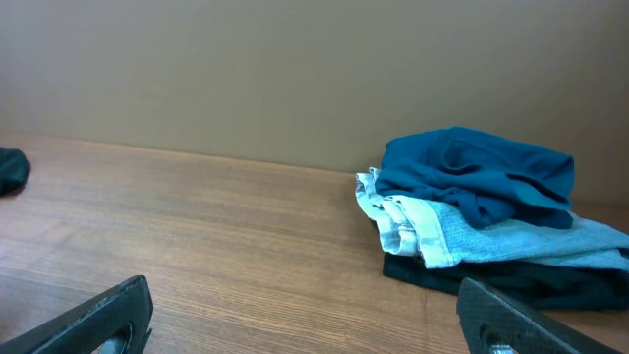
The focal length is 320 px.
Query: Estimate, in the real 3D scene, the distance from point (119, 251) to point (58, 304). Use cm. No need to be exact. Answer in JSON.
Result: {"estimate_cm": 8}
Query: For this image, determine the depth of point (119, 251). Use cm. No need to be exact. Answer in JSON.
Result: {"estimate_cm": 39}
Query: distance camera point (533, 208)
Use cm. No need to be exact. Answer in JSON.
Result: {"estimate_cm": 37}
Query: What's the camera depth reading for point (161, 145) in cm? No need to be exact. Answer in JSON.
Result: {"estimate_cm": 69}
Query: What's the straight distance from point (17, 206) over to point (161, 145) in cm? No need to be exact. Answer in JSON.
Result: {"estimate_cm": 27}
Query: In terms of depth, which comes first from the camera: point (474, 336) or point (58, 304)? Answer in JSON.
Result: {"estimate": "point (474, 336)"}
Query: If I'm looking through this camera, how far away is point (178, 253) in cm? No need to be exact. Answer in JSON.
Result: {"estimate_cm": 39}
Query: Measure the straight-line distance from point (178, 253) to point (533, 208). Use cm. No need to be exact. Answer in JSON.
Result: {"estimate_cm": 43}
